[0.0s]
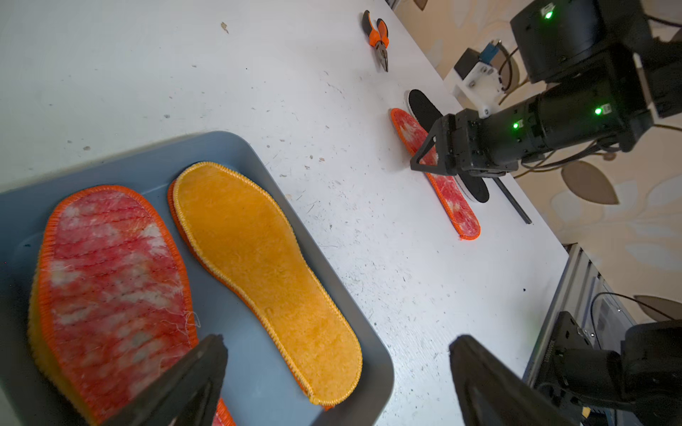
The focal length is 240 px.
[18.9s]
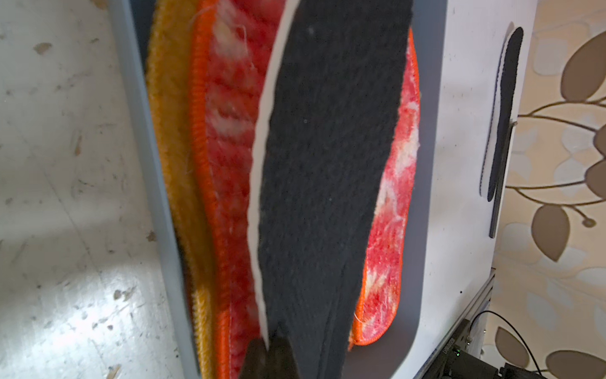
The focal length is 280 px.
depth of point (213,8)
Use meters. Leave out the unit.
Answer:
0.088
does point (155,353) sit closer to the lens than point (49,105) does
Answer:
No.
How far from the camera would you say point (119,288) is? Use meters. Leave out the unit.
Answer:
0.103
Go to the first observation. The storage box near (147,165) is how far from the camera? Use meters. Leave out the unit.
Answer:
0.197
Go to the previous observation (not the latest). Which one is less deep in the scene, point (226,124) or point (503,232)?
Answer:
point (226,124)
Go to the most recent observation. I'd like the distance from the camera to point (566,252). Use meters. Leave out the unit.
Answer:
0.629
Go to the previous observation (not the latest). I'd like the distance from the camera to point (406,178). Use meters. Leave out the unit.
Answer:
0.366
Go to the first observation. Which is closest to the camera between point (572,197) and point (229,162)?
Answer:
point (229,162)
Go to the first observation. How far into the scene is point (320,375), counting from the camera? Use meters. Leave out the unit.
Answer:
0.195
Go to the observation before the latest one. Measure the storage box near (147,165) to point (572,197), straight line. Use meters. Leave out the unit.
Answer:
0.731
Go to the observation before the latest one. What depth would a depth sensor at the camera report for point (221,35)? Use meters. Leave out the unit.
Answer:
0.319
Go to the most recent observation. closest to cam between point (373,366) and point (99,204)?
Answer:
point (99,204)
